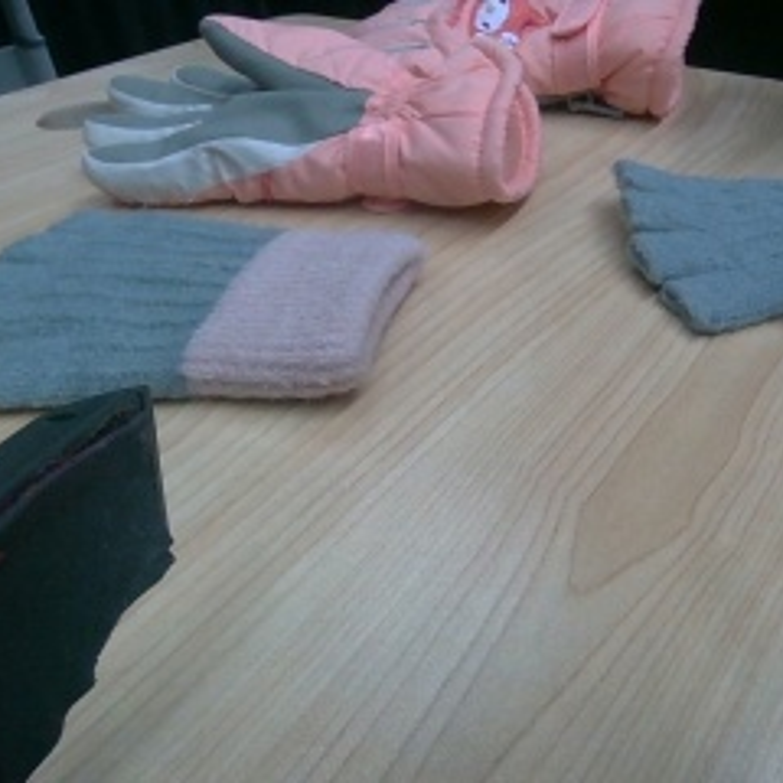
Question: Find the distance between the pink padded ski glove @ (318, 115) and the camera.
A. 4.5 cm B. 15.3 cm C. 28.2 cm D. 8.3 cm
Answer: C. 28.2 cm

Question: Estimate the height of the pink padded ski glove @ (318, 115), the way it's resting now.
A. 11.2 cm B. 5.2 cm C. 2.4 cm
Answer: B. 5.2 cm

